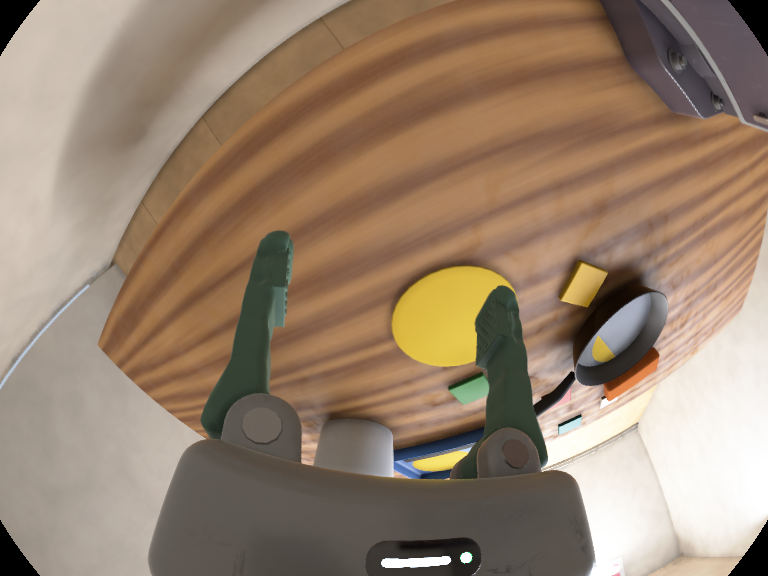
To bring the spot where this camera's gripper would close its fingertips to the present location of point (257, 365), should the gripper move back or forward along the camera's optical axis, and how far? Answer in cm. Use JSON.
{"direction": "back", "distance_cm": 7.1}

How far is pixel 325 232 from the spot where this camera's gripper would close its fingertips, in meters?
0.124

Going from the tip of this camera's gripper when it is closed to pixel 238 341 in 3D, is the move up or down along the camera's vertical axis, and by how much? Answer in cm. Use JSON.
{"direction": "down", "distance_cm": 1.9}

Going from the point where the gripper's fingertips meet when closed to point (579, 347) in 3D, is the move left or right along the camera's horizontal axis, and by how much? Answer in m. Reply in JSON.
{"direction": "right", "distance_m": 0.247}

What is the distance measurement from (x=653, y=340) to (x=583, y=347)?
175 mm

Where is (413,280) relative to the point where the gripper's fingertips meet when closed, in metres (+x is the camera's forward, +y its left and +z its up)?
(0.125, -0.024, 0.004)

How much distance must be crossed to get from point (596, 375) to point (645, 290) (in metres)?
0.170

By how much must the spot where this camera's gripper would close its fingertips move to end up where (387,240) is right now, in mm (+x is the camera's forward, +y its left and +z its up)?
(103, 1, 39)

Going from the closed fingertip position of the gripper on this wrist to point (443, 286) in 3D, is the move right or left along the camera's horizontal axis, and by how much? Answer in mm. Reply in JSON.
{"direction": "right", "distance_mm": 54}

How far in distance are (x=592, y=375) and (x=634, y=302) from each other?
0.134m

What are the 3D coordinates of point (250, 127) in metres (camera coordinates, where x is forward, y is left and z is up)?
(0.181, 0.113, 0.135)

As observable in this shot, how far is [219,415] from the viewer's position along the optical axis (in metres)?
0.050

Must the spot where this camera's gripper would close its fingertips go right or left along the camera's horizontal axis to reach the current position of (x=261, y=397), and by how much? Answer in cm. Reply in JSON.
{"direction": "left", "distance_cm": 3.3}

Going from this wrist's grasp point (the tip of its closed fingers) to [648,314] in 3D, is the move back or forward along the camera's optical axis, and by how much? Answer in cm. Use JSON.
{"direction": "forward", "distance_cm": 13.8}

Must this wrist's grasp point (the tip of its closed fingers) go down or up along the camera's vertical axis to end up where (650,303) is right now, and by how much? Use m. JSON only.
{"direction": "down", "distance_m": 0.026}

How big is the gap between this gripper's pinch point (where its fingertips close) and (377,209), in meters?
0.108

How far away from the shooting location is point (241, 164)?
19.9cm

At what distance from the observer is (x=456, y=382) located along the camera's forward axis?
0.350 meters

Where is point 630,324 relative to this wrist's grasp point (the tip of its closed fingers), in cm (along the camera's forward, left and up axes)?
(14.8, -36.6, -5.8)

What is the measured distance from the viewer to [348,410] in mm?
398
